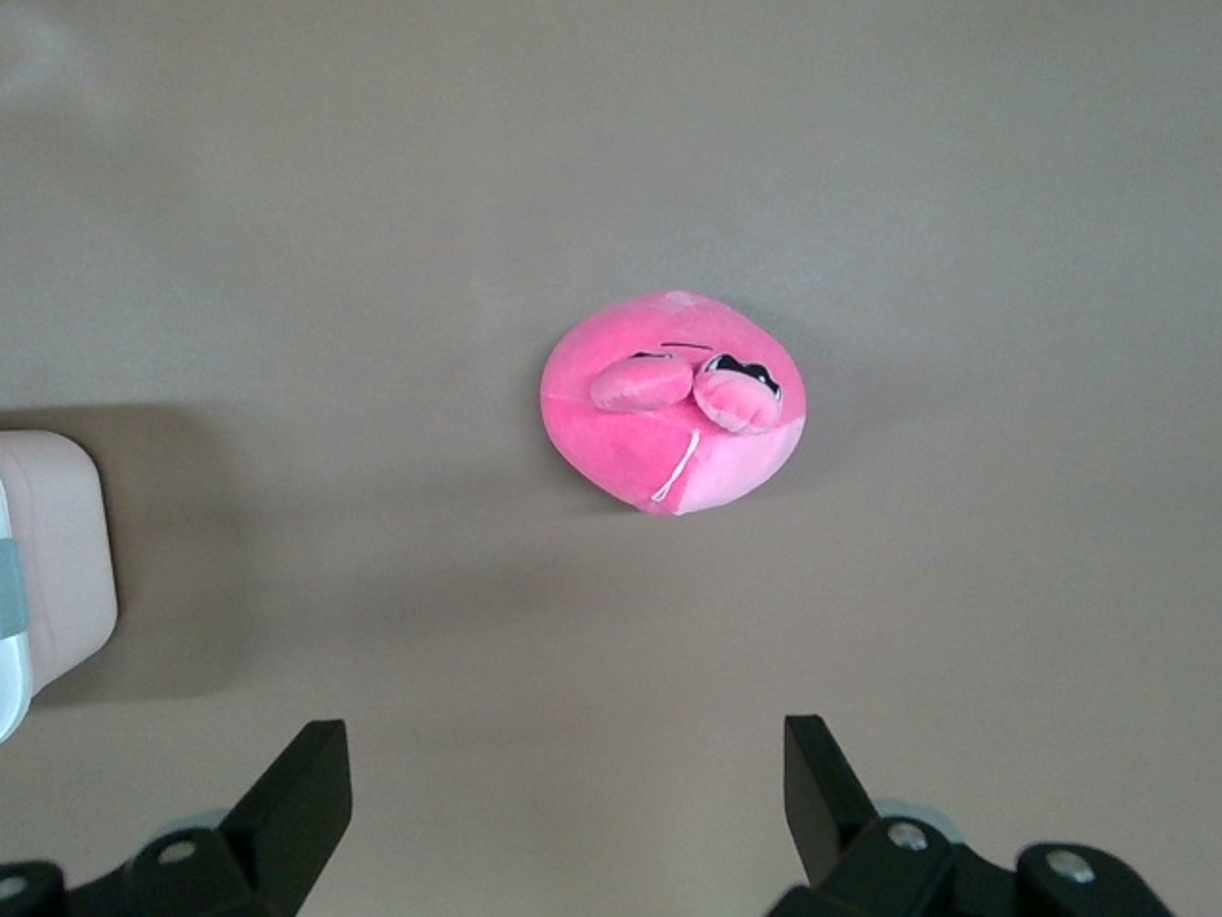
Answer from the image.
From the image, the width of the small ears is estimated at 4 centimeters.
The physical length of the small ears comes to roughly 6 centimeters.
